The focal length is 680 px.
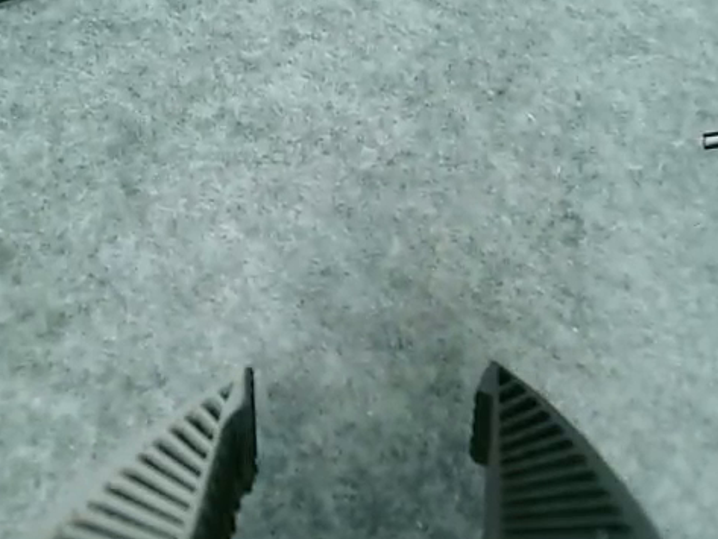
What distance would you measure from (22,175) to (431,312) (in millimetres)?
113

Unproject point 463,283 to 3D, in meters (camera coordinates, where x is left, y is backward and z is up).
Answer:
(-0.030, -0.195, -0.004)

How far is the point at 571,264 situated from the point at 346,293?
72mm

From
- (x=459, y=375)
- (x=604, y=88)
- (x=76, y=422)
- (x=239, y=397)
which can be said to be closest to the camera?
(x=239, y=397)

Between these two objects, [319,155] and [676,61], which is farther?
[676,61]

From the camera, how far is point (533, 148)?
8.86 inches

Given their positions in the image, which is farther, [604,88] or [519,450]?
[604,88]

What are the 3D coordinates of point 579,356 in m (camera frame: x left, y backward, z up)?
(-0.061, -0.195, -0.024)

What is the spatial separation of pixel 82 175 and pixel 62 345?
0.05 metres

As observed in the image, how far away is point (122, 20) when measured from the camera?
7.92 inches

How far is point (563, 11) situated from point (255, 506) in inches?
8.20

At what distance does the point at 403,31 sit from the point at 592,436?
0.463 feet

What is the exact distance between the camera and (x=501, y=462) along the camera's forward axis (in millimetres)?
101

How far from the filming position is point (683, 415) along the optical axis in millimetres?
196

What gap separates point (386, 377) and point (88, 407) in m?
0.07

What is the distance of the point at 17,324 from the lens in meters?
0.16

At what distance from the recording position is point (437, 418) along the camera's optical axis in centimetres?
17.5

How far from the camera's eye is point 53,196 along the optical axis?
17.2cm

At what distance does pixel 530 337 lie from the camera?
7.60 inches

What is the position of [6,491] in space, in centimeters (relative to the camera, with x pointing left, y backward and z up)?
(7.4, -14.1, -4.7)

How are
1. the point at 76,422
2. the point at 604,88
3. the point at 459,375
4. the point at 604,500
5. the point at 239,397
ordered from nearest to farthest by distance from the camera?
1. the point at 604,500
2. the point at 239,397
3. the point at 76,422
4. the point at 459,375
5. the point at 604,88

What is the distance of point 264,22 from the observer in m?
0.22

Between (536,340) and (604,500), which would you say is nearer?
(604,500)
